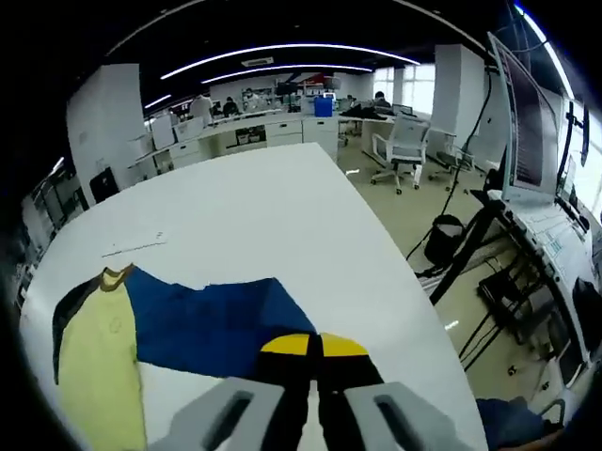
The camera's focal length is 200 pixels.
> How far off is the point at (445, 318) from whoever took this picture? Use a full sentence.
The estimated depth of the point at (445, 318) from the camera is 912 millimetres.
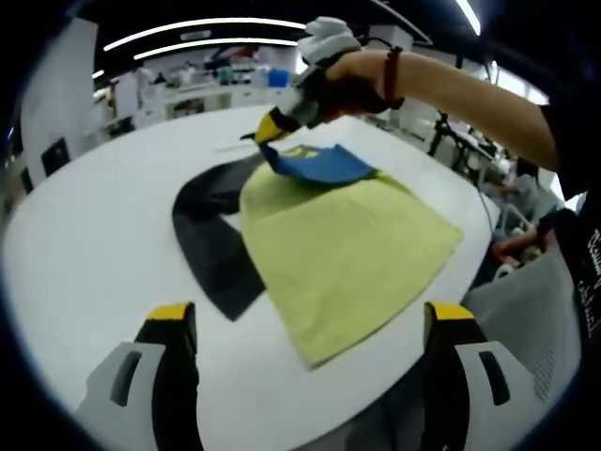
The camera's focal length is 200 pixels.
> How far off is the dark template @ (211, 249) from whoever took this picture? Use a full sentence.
The estimated depth of the dark template @ (211, 249) from the camera is 229 millimetres.
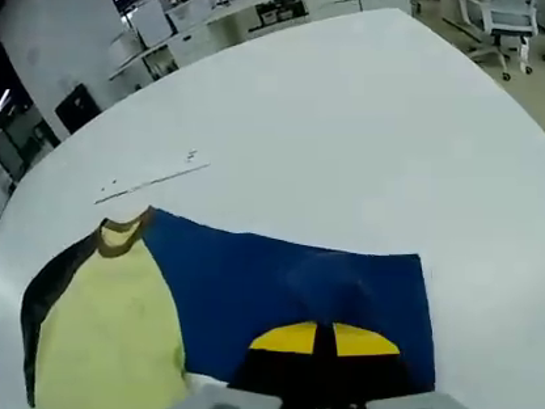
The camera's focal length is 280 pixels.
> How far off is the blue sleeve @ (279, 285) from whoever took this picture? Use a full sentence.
The estimated depth of the blue sleeve @ (279, 285) from the camera is 229 millimetres.
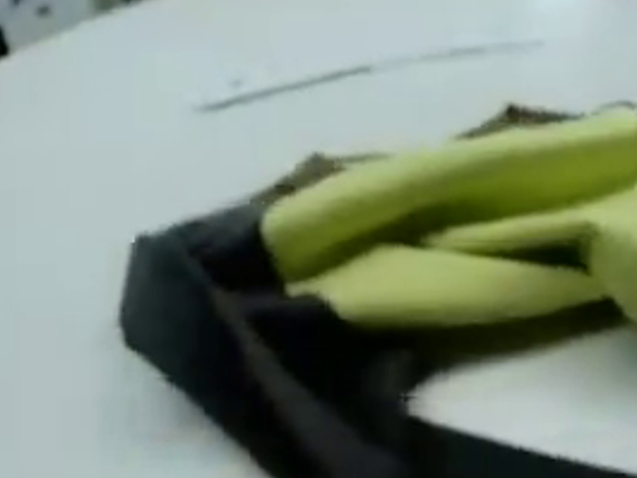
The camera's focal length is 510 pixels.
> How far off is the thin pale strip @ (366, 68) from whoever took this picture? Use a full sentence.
The estimated depth of the thin pale strip @ (366, 68) from the camera is 366 millimetres.
